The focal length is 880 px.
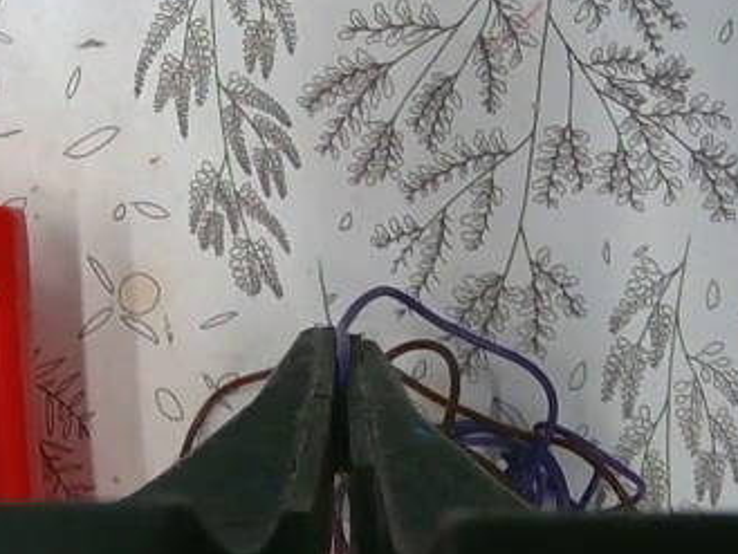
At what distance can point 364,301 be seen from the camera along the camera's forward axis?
199 mm

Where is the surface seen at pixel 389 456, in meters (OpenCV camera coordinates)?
(0.002, 0.019, 0.092)

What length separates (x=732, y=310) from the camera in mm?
207

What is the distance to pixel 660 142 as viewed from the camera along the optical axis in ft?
0.665

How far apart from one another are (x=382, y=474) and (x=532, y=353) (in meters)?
0.122

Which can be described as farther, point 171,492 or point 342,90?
point 342,90

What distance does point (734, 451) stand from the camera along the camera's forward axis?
20.9 centimetres

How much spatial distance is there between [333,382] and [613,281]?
0.102m

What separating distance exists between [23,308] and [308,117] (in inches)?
2.87

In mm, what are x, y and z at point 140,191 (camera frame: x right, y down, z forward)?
(-51, -19, 193)

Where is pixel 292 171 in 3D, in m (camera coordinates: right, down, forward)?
(-0.017, -0.024, 0.196)

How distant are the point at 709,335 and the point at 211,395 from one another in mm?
115

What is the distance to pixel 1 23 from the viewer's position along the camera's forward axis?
188 mm

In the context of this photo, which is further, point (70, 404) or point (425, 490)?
point (70, 404)

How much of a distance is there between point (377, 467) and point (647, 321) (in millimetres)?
132

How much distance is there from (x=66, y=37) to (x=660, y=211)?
13.9 centimetres

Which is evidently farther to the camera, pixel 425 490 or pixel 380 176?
pixel 380 176

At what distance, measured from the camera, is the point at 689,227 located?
0.205 m

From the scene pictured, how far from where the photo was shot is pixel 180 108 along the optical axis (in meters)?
0.192

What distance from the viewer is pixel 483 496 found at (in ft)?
0.274

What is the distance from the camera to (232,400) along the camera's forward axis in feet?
0.648
